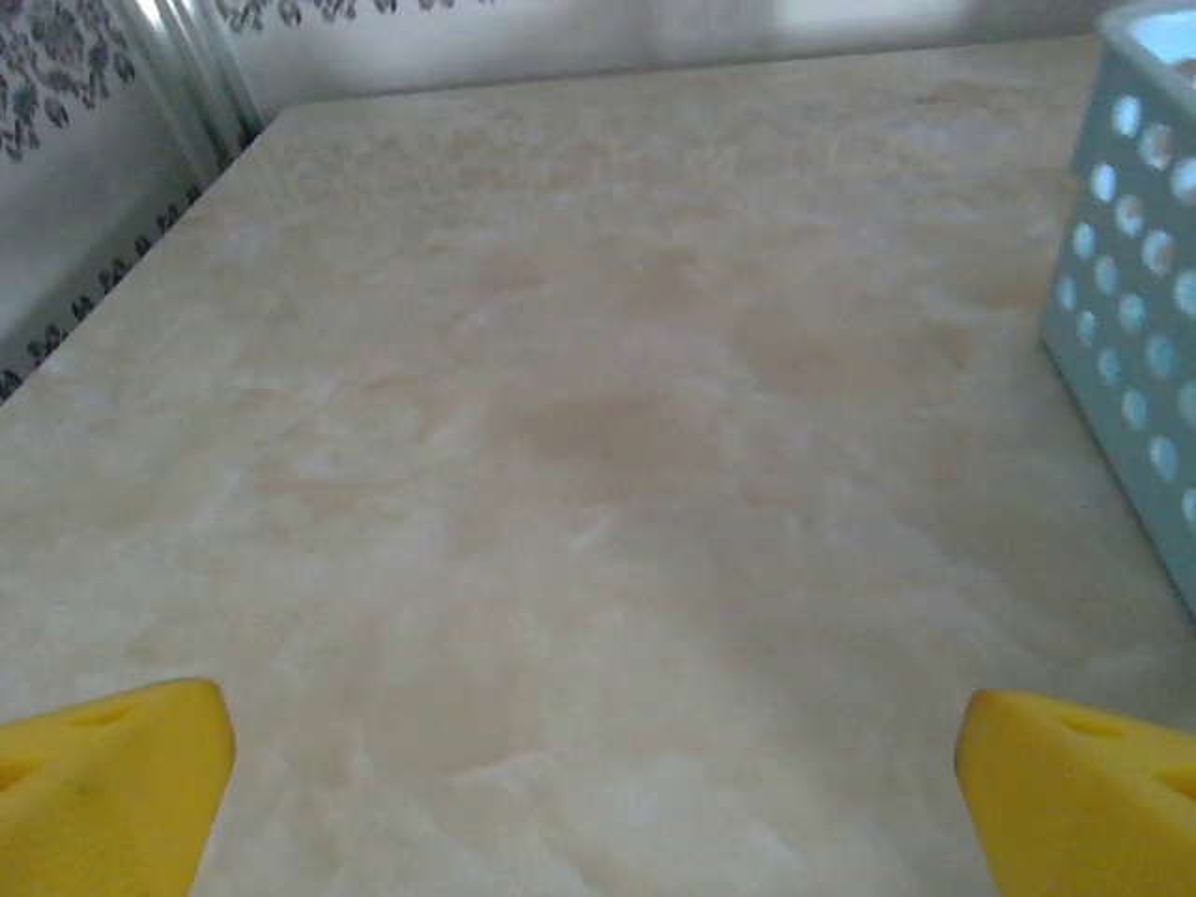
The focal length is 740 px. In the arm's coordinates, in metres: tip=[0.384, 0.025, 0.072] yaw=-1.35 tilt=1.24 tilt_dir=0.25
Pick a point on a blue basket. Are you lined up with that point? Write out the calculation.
Blue basket: at (1118, 316)
Going straight down, the gripper lands at: (624, 867)
Error right in the picture ≈ 0.115 m
Error up in the picture ≈ 0.094 m
Picture right, in the arm's axes = (cos(yaw), sin(yaw)) = (cos(-1.35), sin(-1.35)) = (0.219, -0.976)
Picture up, in the arm's axes = (-sin(yaw), cos(yaw)) = (0.976, 0.219)
Move = error right * picture right + error up * picture up = 0.115 * (0.219, -0.976) + 0.094 * (0.976, 0.219) = (0.117, -0.092) m
Target = tip + move = (0.384, 0.025) + (0.117, -0.092) = (0.501, -0.067) m
Length of the move = sqrt(0.117^2 + (-0.092)^2) = 0.149 m
Lined up (within 0.02 m)? 0.149 >= 0.02, so no
